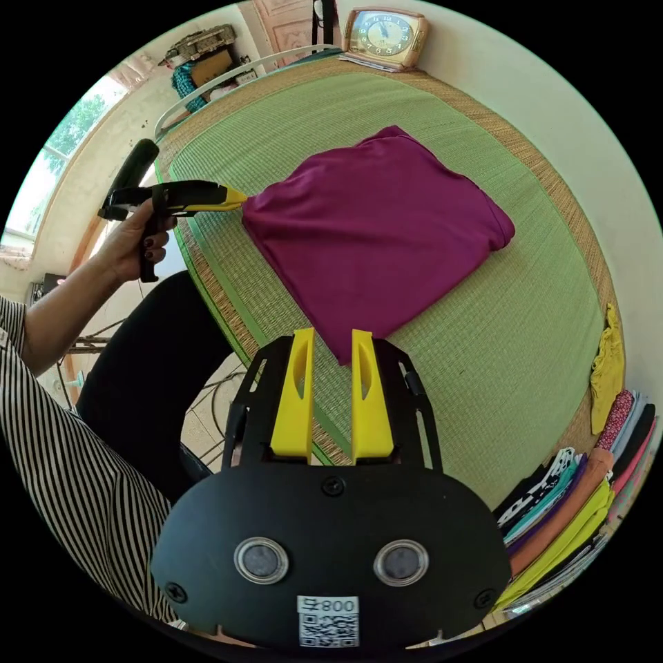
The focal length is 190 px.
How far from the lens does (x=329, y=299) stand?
0.900ft

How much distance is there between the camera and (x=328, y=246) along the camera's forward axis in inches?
10.81

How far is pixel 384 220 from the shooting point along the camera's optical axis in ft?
0.883

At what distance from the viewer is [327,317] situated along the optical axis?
27.2 cm

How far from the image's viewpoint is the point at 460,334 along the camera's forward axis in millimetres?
226

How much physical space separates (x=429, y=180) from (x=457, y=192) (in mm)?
61

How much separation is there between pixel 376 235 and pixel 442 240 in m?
0.110

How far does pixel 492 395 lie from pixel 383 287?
0.234 metres

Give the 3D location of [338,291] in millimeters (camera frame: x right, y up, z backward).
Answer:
(6, 63, -273)

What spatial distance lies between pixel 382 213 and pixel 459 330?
21.4 centimetres

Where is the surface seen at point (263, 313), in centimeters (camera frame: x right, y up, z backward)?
(-8.8, 2.8, -22.9)

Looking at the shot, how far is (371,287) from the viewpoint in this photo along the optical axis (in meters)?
0.271

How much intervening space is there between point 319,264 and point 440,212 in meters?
0.234

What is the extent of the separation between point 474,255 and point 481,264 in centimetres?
2.0

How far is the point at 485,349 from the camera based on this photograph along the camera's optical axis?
0.227m

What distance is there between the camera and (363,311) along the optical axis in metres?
0.271

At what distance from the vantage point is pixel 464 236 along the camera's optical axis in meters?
0.261

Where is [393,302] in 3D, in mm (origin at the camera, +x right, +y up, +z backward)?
(85, 49, -269)
